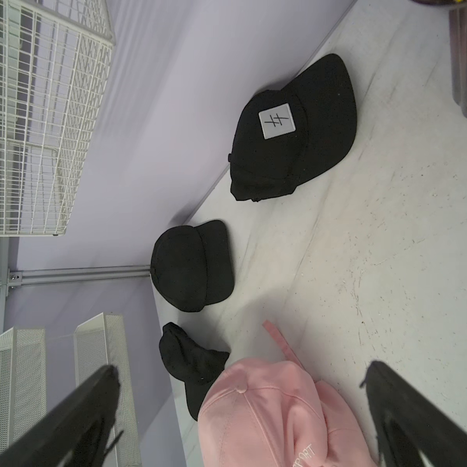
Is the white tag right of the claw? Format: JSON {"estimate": true}
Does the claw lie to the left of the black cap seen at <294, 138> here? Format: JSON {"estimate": true}
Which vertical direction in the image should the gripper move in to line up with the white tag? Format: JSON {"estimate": "up"}
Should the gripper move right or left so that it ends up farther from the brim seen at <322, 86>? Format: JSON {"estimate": "left"}
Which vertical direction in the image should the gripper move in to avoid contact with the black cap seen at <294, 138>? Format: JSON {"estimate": "down"}
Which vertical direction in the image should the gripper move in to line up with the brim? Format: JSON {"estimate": "up"}
